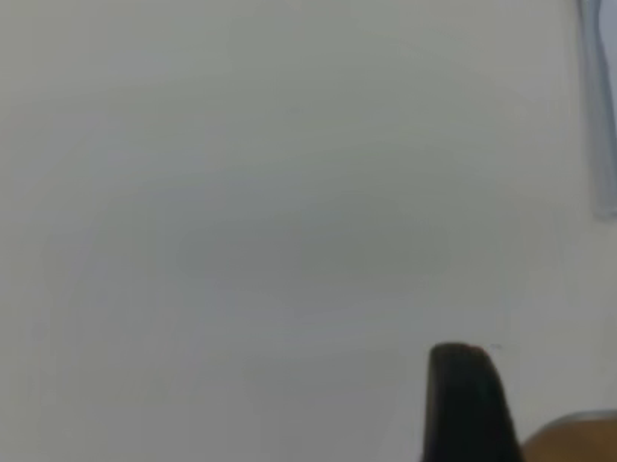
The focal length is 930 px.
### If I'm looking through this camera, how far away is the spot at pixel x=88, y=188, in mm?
The range from the camera to the spot at pixel x=88, y=188 is 514 millimeters.

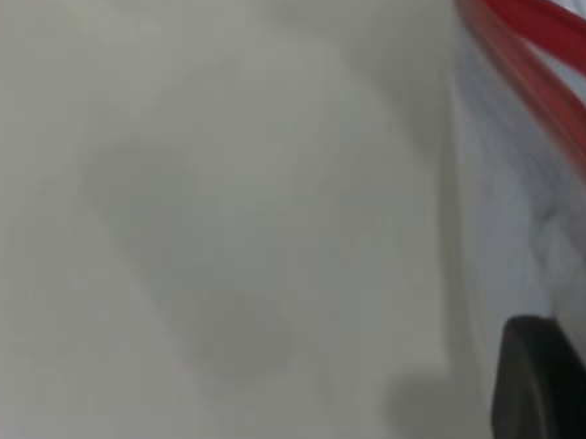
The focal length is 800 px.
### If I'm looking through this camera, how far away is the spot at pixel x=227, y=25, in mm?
The range from the camera to the spot at pixel x=227, y=25 is 354 millimeters.

